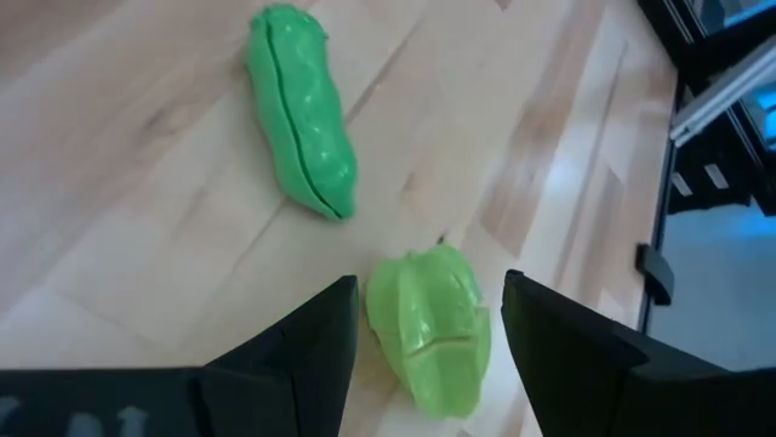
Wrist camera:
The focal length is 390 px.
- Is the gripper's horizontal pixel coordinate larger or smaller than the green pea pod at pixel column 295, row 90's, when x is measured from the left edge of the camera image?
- Larger.
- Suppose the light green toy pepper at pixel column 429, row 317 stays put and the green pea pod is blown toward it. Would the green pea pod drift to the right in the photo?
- Yes.
